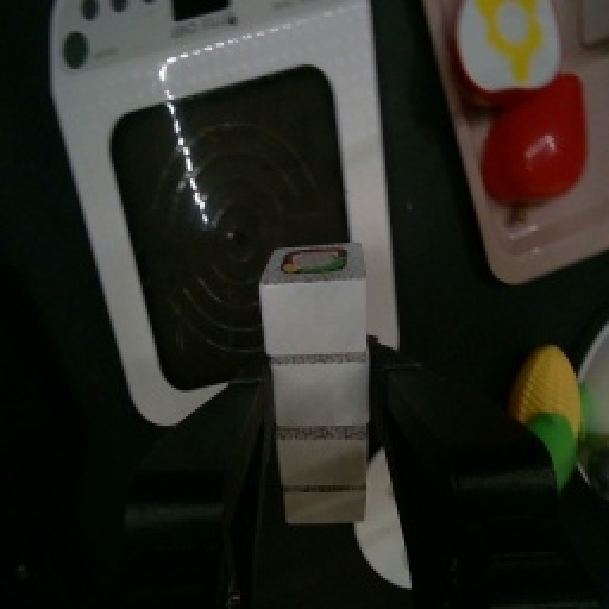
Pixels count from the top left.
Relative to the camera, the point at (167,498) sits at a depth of 2.8 inches.
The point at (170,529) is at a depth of 2.7 inches.
